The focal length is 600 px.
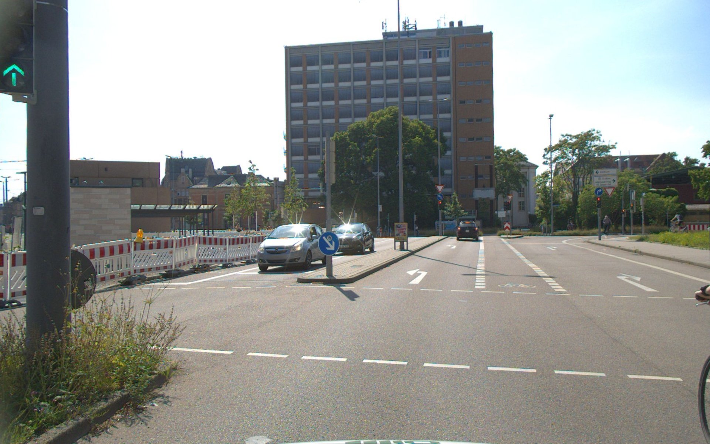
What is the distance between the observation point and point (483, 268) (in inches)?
773

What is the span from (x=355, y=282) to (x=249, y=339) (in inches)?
290

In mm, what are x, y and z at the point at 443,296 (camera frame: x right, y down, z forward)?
(1701, 1540, 12318)

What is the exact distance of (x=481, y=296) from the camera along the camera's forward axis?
12307 mm

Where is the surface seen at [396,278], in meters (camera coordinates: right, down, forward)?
(0.97, 1.55, 16.19)

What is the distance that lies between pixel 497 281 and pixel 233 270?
9.33m

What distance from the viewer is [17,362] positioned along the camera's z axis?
14.7 feet

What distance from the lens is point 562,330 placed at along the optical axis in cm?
860

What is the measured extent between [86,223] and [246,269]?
6480mm

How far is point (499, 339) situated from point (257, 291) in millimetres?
7032

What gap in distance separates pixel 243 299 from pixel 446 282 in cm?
541

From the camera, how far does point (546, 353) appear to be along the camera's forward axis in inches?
279

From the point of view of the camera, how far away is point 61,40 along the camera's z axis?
5090mm

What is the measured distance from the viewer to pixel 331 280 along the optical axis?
14967mm

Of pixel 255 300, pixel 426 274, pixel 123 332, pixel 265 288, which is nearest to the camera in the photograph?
pixel 123 332

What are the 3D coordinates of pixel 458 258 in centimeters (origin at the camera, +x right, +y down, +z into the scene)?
(404, 158, 2458)

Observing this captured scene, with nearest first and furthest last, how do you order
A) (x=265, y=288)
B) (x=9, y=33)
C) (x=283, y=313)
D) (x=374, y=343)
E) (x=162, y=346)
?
(x=9, y=33) → (x=162, y=346) → (x=374, y=343) → (x=283, y=313) → (x=265, y=288)

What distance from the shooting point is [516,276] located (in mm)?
16736

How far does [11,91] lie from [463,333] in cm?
612

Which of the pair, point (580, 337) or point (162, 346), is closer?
point (162, 346)

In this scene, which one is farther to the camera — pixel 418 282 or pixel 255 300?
pixel 418 282

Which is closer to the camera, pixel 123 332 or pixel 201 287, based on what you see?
pixel 123 332

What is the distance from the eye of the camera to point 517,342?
7716 millimetres
